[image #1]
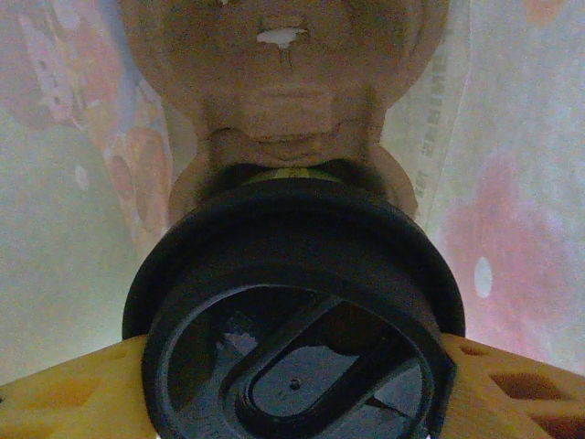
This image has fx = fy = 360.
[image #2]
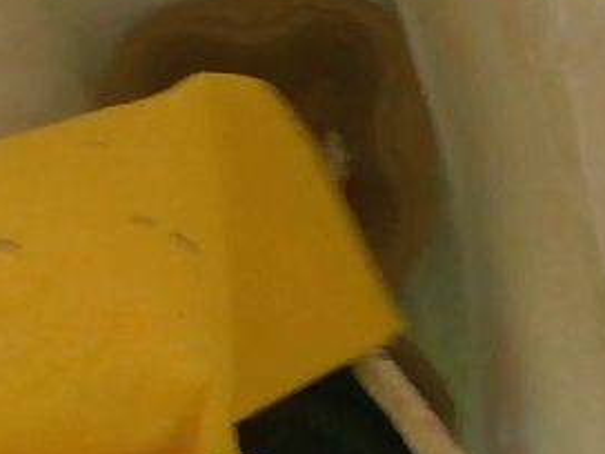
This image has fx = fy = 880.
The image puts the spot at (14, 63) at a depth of 9 inches.
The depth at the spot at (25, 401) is 4 inches.
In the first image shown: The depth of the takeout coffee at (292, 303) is 3 inches.
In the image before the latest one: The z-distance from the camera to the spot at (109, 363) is 3 inches.
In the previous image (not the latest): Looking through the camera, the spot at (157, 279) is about 3 inches away.
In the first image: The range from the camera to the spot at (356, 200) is 3 inches.
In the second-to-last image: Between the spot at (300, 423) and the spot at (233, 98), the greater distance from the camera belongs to the spot at (233, 98).
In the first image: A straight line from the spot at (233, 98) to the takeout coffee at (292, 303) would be 3 inches long.
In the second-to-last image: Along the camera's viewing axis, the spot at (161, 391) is 3 inches out.
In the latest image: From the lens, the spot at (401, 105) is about 11 inches away.
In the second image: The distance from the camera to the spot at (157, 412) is 4 inches.
